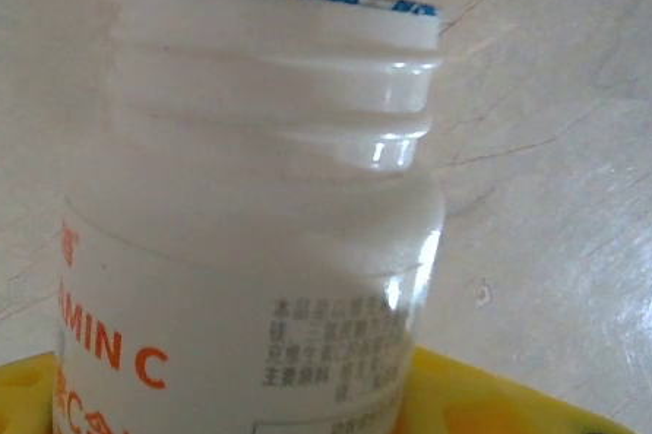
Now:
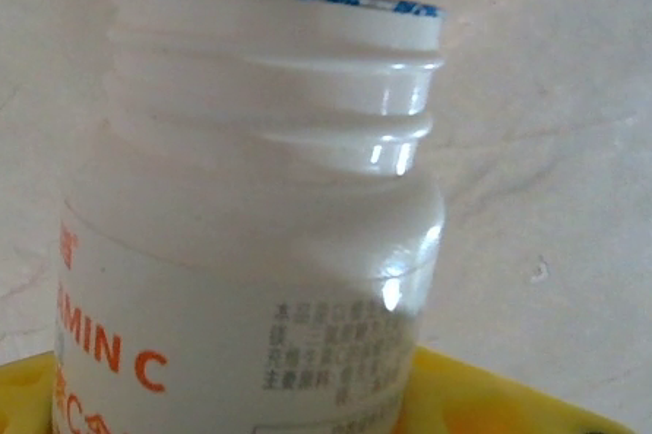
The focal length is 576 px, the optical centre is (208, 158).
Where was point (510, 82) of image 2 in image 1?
[454, 110]
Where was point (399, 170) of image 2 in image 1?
moved
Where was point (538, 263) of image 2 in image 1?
[482, 287]
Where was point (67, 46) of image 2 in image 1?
[49, 65]
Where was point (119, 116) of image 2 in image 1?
moved
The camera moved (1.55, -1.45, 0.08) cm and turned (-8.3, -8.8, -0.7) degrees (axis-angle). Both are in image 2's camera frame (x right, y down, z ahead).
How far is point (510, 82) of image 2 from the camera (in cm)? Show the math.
Match in image 1: (454, 110)
Lens distortion: small
Corrected for the turn = (454, 110) rotated by (8.3, 8.8, 0.7) degrees = (576, 20)
Disparity in x = 576 - 510 = 66 px
Pixels from centre = 576 - 208 = 368 px
Depth = (focal length * move right - pixels from centre * move ahead) / disparity = (576 * 1.55 - 368 * 0.08) / 66 = (892.8 - 29.44) / 66 = 863.36 / 66 = 13.1 cm
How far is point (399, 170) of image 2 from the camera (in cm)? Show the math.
Match in image 1: it moved, so can't triangulate
Estimated depth: about 6.6 cm
